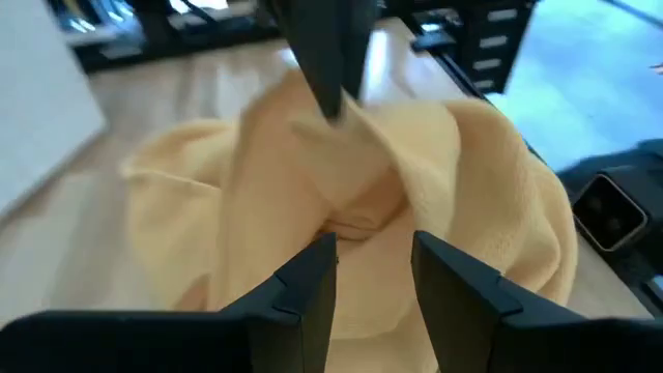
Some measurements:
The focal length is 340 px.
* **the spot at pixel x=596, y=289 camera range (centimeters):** 22.9
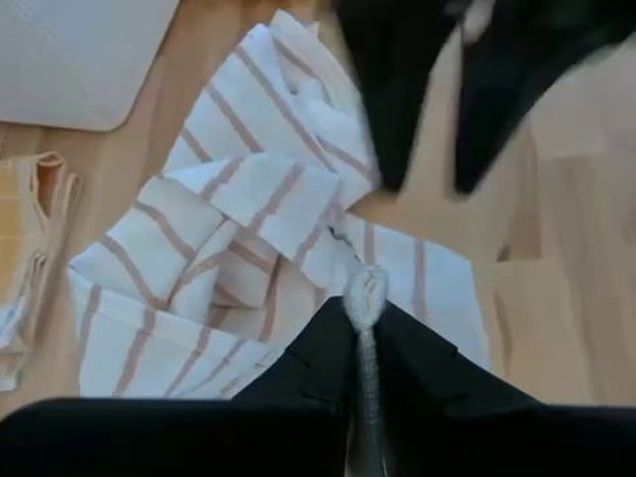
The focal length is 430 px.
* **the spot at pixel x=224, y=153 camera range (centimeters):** 28.2
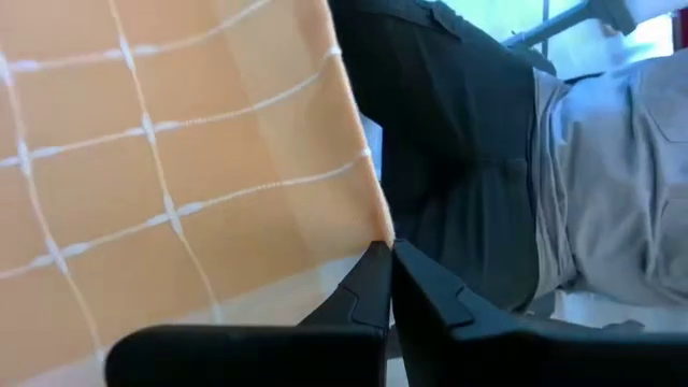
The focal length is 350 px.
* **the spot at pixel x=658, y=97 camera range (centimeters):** 38.5
